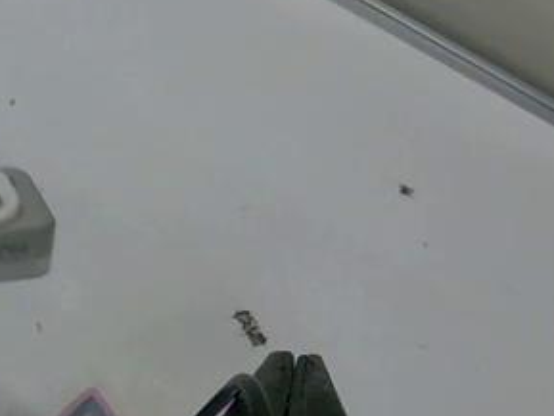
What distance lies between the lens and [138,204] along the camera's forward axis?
53.1 cm

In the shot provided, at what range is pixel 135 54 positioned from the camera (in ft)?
2.023

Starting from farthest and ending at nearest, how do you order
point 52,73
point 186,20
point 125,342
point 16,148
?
point 186,20
point 52,73
point 16,148
point 125,342

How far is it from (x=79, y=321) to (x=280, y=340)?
0.416ft

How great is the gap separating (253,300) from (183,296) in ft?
0.152

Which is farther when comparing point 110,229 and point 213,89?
point 213,89

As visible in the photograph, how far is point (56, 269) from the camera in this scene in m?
0.494

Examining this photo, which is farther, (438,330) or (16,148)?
(16,148)

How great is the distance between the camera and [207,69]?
617 millimetres

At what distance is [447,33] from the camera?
2.258 feet

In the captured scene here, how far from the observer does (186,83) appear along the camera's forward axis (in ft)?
1.985

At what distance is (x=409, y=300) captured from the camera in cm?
51.1

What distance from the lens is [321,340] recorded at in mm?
485

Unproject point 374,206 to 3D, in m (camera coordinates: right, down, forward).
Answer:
(0.072, -0.001, 0.555)

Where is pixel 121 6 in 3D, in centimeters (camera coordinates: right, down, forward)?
(-12.8, -16.6, 64.9)

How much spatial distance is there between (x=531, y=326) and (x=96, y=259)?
29.9 cm

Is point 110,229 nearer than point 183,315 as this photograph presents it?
No

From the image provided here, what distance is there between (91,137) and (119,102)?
0.040 meters

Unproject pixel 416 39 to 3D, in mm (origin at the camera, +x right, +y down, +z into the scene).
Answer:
(124, -149, 675)

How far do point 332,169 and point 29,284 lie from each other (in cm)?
23.0

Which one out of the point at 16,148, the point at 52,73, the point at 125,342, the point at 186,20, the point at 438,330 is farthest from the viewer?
the point at 186,20

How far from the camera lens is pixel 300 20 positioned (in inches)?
26.27

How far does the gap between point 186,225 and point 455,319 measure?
0.196m
